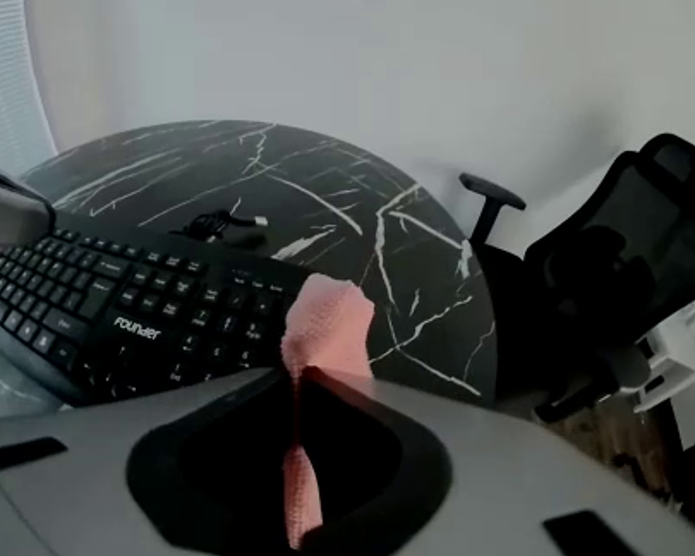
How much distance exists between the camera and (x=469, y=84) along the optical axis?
591 millimetres

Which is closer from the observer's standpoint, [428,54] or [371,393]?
[371,393]

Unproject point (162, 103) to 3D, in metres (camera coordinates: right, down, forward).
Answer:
(-0.698, -0.661, 0.694)

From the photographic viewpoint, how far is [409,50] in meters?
0.546

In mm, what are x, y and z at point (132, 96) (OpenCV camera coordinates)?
(-859, -726, 671)

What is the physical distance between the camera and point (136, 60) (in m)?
0.566

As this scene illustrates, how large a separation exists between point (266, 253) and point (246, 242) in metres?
0.027

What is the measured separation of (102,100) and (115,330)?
135.6 cm

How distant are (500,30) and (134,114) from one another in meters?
1.355

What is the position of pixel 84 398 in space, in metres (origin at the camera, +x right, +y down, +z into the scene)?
(-0.154, 0.082, 0.105)

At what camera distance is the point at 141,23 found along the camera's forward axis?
18.24 inches

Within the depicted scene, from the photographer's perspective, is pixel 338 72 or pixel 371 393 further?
pixel 338 72

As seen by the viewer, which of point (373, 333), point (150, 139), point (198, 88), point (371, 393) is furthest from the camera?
point (198, 88)

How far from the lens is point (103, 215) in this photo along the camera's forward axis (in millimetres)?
228

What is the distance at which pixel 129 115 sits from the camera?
2.407 ft

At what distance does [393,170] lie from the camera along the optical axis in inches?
17.33

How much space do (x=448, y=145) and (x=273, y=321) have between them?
79.5cm

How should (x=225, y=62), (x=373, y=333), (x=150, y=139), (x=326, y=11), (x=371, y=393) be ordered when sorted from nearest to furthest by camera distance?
1. (x=371, y=393)
2. (x=373, y=333)
3. (x=150, y=139)
4. (x=326, y=11)
5. (x=225, y=62)

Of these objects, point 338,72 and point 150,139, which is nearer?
point 150,139

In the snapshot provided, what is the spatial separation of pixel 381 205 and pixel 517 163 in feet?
2.236

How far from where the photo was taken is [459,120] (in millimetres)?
668

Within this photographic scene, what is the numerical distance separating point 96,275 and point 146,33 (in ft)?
3.446

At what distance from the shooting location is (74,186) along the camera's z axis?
0.251m
